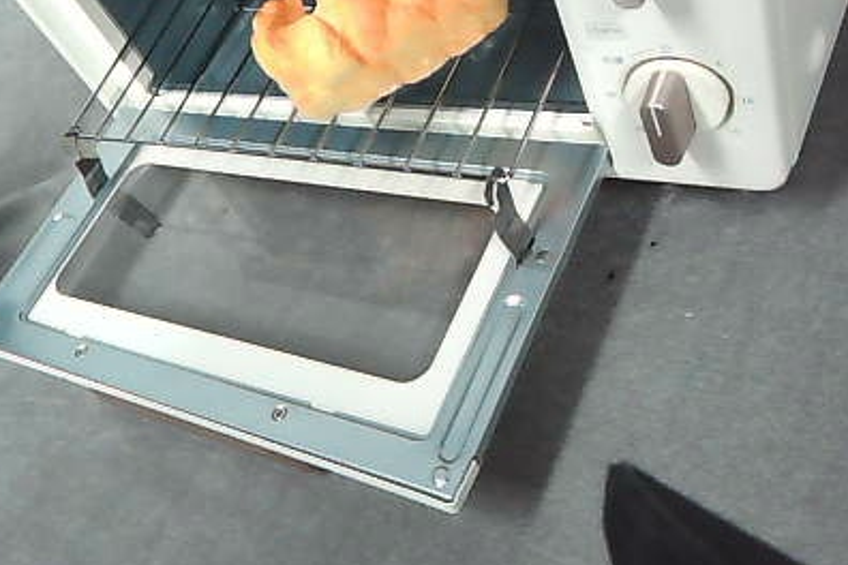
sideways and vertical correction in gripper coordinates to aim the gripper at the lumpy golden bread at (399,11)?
4.2 centimetres to the right; 2.8 centimetres up
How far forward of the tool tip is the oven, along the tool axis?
roughly 34.7 centimetres
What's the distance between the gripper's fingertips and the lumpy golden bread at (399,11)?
roughly 29.3 centimetres
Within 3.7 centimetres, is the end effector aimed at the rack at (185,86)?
no
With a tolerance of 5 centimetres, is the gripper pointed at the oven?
no
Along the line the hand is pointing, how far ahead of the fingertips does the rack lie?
roughly 44.1 centimetres
